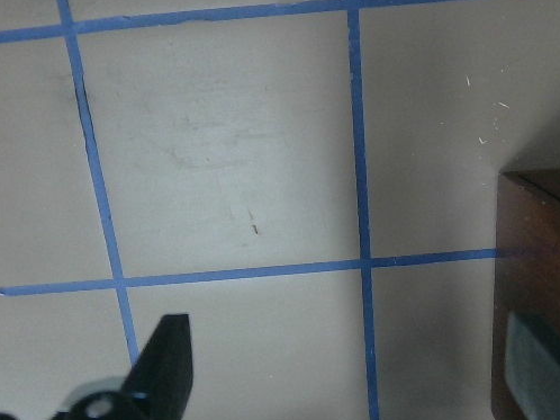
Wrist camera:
(1) What's the depth to pixel (442, 150)?
Solution: about 46.5 cm
(2) Estimate the distance between the camera and pixel (202, 139).
Solution: about 47.1 cm
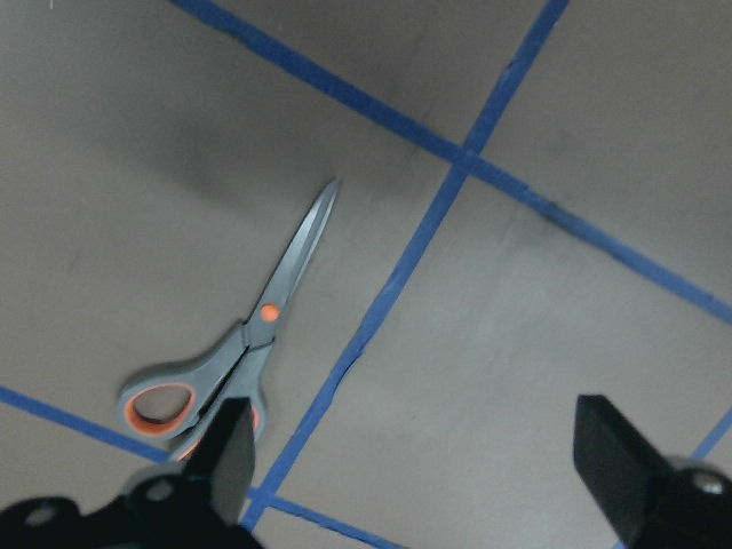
(3) What's the depth to pixel (543, 272)?
Solution: about 29.5 cm
(4) Estimate the distance between the camera and pixel (324, 517).
Solution: about 34.4 cm
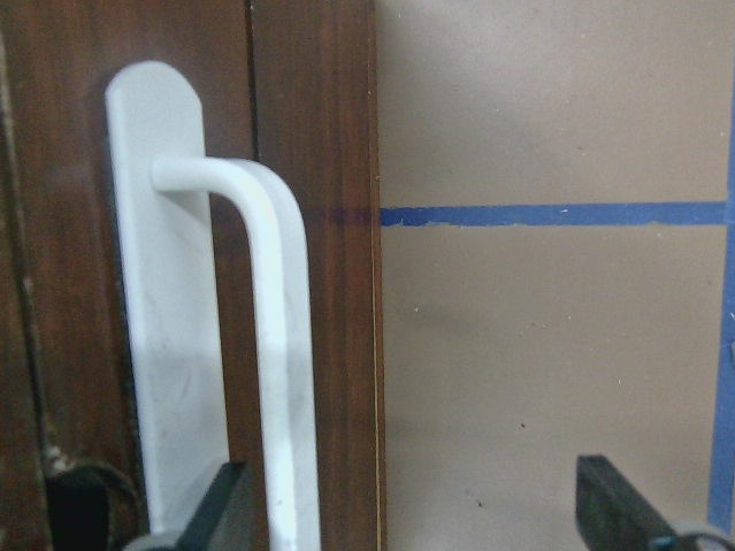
(5) What's the depth to pixel (517, 150)?
Solution: about 24.6 cm
(6) Estimate the distance between the camera and pixel (150, 452).
Solution: about 12.1 cm
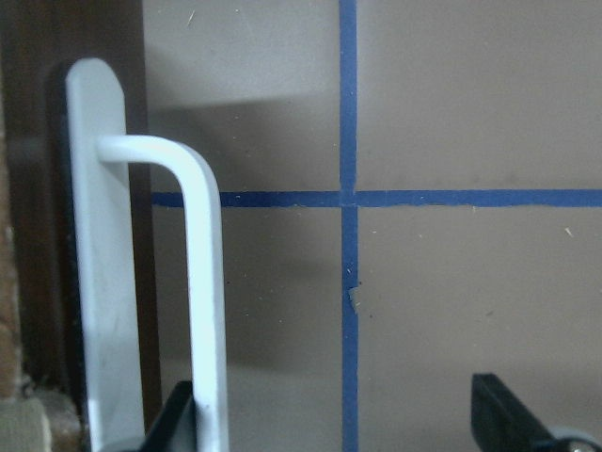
(7) What's the depth to pixel (192, 111)?
Solution: about 27.1 cm
(8) Estimate the distance between the camera and pixel (219, 23).
Solution: about 26.3 cm
